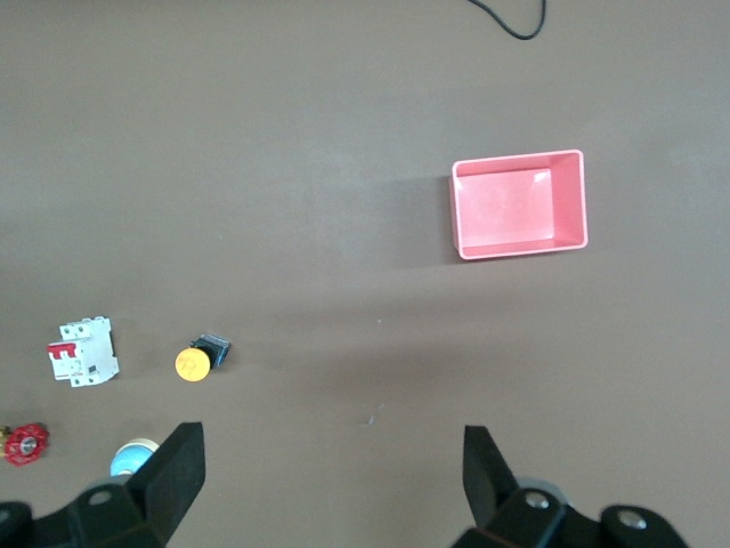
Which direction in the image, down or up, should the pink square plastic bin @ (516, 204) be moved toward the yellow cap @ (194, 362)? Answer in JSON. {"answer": "down"}
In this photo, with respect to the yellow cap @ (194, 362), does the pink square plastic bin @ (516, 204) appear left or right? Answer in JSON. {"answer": "right"}
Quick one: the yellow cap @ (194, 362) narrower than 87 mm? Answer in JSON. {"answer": true}
